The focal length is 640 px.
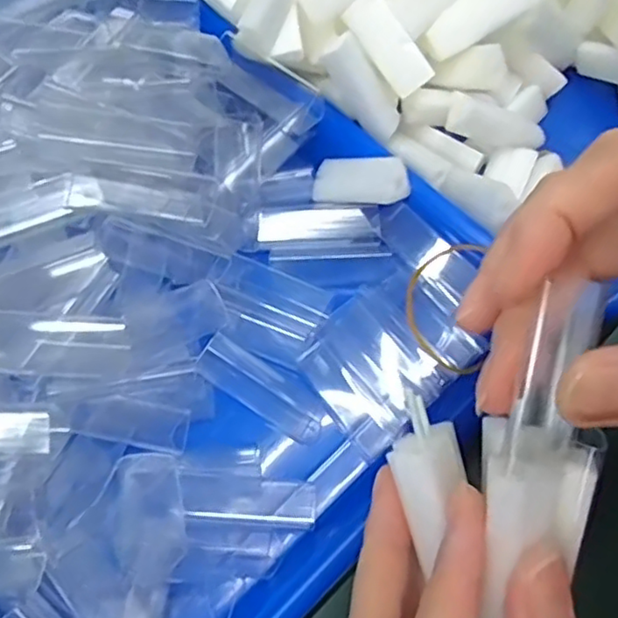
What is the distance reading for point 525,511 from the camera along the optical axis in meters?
0.172

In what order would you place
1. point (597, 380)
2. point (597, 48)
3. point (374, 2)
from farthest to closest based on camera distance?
point (597, 48) > point (374, 2) > point (597, 380)

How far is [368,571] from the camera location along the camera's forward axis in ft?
0.637

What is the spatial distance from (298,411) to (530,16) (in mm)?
207

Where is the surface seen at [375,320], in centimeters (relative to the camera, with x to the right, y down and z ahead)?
(3.0, 0.5, 28.5)

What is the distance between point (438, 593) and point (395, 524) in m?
0.032

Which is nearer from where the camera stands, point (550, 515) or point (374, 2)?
point (550, 515)

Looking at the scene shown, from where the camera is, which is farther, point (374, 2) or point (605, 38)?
point (605, 38)

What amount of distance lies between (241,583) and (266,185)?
17.8 cm

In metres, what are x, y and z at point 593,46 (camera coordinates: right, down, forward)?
(0.139, -0.128, 0.311)

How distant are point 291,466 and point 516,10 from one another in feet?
0.744

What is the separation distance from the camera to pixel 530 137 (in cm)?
29.6

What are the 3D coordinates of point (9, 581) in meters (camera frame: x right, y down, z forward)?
(-0.103, 0.094, 0.219)

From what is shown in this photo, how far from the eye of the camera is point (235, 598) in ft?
0.785

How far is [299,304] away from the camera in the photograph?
281 millimetres

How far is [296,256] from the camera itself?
11.04 inches

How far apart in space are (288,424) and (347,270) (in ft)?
0.238

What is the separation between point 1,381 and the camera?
0.248 m

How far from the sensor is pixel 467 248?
0.884ft

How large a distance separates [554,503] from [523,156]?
18.2 cm

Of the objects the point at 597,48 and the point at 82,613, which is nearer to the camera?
the point at 82,613

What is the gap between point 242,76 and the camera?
0.289m

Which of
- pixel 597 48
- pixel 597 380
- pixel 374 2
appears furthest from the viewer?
pixel 597 48
